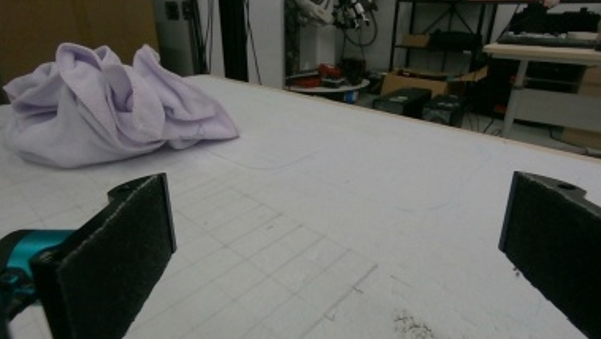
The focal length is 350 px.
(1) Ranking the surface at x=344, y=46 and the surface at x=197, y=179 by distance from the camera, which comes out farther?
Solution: the surface at x=344, y=46
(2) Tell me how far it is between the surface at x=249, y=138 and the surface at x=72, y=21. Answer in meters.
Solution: 1.72 m
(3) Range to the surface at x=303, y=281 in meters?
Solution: 0.19 m
